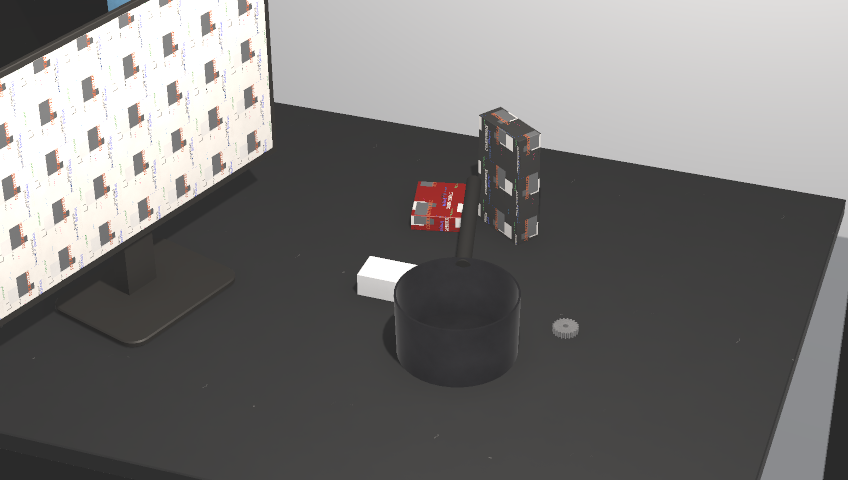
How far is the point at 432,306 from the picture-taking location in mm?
2748

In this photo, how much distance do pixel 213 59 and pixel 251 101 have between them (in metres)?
0.122

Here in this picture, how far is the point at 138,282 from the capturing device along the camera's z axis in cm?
280.2

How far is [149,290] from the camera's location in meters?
2.805

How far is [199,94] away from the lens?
275.3 cm

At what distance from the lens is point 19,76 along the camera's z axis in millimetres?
2457

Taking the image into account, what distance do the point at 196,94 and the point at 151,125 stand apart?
3.56 inches

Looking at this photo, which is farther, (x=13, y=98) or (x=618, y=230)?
(x=618, y=230)

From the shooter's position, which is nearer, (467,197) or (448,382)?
(448,382)

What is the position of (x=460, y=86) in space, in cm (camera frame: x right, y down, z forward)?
(6.0, -25.4, 328.4)

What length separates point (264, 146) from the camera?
291.6 cm

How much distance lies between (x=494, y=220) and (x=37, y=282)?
0.699 meters

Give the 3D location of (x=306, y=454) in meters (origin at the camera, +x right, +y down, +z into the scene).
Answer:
(-0.149, 0.272, 2.520)

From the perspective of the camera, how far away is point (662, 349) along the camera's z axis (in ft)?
8.849

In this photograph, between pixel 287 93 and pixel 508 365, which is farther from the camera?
pixel 287 93

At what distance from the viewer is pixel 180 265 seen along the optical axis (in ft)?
9.370

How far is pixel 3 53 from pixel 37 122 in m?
2.582
